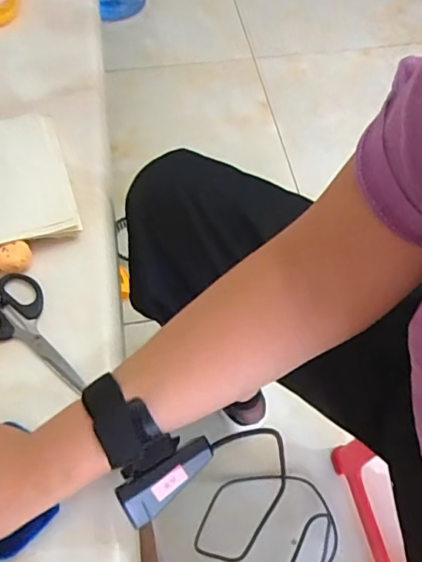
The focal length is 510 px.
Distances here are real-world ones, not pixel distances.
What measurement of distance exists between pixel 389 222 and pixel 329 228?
0.163 ft

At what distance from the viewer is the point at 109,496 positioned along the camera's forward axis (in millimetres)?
370

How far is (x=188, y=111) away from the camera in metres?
1.29

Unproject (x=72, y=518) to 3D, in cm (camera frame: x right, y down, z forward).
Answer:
(-9.6, 16.6, 36.4)

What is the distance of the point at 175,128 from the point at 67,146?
74.3 centimetres

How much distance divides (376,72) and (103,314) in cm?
110.8

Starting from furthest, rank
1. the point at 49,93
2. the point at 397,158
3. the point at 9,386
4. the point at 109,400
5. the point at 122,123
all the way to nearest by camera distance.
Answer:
the point at 122,123, the point at 49,93, the point at 9,386, the point at 109,400, the point at 397,158

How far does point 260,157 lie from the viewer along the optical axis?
1.18 meters

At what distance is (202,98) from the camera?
1.31 metres

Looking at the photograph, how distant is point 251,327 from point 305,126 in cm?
99.3

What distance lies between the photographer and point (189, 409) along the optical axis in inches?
13.36

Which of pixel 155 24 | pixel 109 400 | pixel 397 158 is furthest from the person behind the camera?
pixel 155 24

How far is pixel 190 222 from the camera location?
0.52 metres

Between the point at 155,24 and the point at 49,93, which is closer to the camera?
the point at 49,93

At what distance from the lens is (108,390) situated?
0.34 metres

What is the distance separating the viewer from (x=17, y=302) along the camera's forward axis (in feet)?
1.50

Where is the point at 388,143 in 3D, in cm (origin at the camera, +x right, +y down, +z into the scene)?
(9.1, -7.0, 25.6)

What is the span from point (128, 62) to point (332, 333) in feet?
3.96

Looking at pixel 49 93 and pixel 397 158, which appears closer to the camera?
pixel 397 158

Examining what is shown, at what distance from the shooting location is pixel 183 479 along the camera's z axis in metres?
0.35

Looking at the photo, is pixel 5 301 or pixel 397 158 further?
pixel 5 301

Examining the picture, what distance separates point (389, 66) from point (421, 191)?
120.8 centimetres

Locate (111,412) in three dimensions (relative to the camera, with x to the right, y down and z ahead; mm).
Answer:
(-62, 82, 326)
